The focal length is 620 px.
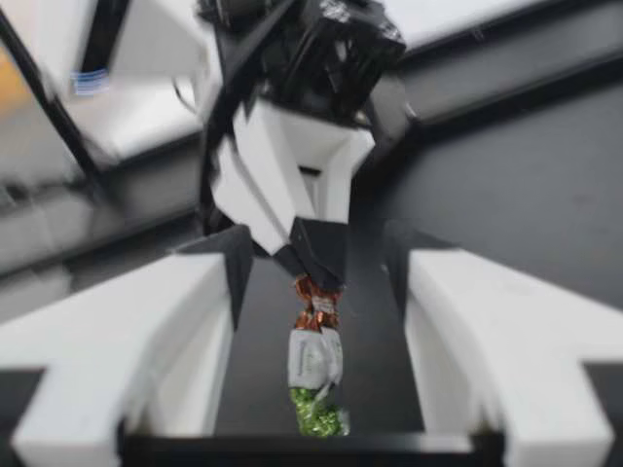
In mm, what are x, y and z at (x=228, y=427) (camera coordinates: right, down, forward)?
(-59, 137, 457)

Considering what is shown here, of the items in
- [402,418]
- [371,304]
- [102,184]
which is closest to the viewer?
[402,418]

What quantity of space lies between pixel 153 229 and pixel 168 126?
243mm

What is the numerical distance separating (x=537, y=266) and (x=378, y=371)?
0.151m

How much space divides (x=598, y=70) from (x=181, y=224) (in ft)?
1.617

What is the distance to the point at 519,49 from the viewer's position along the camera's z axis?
77.2 cm

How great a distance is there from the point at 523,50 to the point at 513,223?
13.17 inches

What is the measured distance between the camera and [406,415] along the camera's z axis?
42.0 centimetres

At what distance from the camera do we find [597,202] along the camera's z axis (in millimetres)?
522

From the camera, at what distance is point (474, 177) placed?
0.601m

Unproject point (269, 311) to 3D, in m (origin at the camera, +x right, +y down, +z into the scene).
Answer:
(-0.035, 0.061, 0.546)

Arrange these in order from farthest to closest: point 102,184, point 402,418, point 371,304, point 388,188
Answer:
point 102,184 → point 388,188 → point 371,304 → point 402,418

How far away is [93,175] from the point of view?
0.898 metres

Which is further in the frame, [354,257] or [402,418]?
[354,257]

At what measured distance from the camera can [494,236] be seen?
52.7 centimetres

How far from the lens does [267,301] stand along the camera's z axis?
1.833 feet

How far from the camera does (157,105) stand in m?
0.984

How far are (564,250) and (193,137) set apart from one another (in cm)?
55.2

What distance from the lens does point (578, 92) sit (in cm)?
65.5

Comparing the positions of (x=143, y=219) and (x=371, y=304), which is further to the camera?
(x=143, y=219)

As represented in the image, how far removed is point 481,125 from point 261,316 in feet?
1.056

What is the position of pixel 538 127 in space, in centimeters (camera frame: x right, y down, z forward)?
(23.4, -11.7, 63.1)
